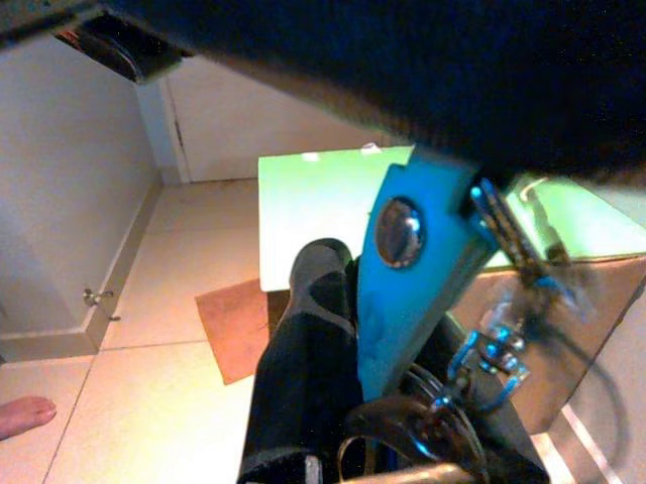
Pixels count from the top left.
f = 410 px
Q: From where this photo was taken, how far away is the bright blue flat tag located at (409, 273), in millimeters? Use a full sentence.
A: The bright blue flat tag located at (409, 273) sits 62 mm from the camera.
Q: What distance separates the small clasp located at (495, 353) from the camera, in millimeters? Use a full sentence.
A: Looking through the camera, the small clasp located at (495, 353) is about 68 mm away.
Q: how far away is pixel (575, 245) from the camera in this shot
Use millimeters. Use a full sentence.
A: Looking through the camera, pixel (575, 245) is about 602 mm away.
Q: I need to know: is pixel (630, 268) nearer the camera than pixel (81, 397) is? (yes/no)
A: yes
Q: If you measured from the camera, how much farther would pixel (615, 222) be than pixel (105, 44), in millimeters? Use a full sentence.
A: The camera's distance to pixel (615, 222) is greater than its distance to pixel (105, 44) by 524 mm.
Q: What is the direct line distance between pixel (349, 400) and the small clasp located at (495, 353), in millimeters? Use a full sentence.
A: The vector from pixel (349, 400) to the small clasp located at (495, 353) has a length of 26 mm.
